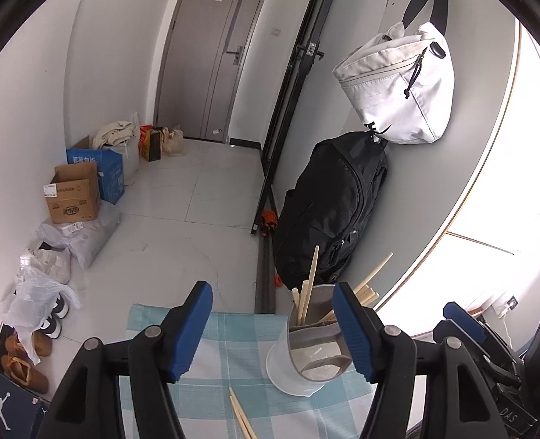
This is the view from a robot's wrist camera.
> Say which is nearer to the lens: pixel [333, 362] or pixel [464, 237].
A. pixel [464, 237]
B. pixel [333, 362]
B.
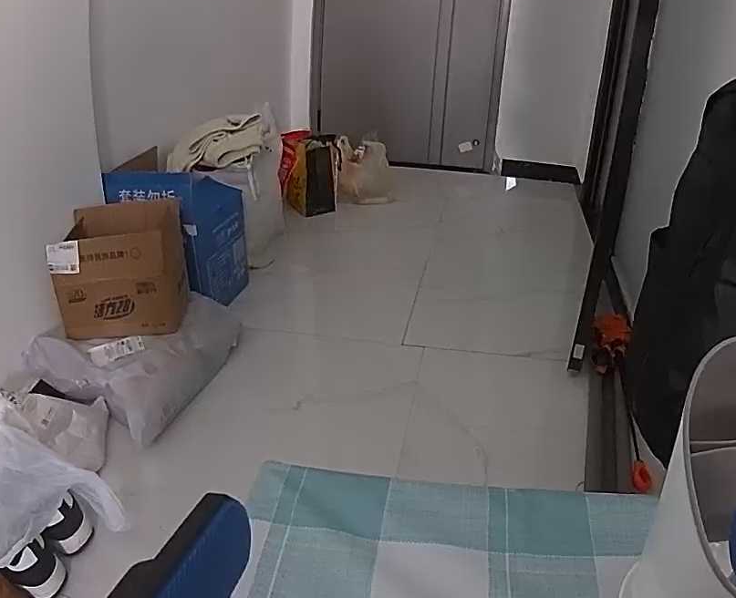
> Say which is nearer to the lens: pixel [242, 234] or pixel [426, 501].
A. pixel [426, 501]
B. pixel [242, 234]
A.
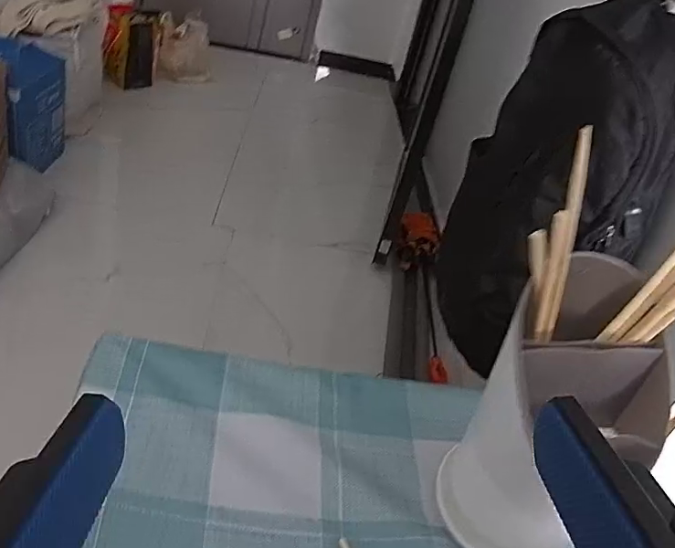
> Say which is nearer to the lens: pixel [401, 50] or pixel [598, 152].
A. pixel [598, 152]
B. pixel [401, 50]
A.
